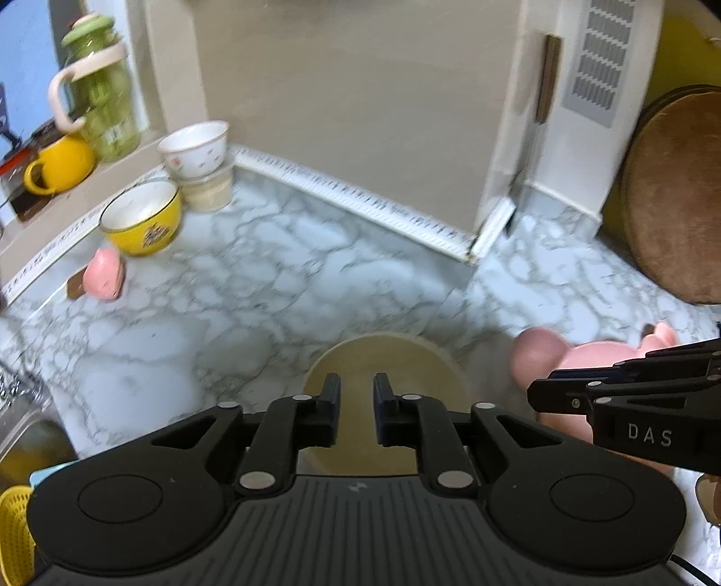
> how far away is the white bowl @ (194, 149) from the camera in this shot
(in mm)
391 mm
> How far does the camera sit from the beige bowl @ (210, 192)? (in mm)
468 mm
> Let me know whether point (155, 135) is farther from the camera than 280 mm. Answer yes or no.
yes
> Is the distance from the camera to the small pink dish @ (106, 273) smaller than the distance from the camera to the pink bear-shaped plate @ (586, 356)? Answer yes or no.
no
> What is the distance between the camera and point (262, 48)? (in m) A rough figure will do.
0.33 m
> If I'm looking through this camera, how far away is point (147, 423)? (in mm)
274 mm
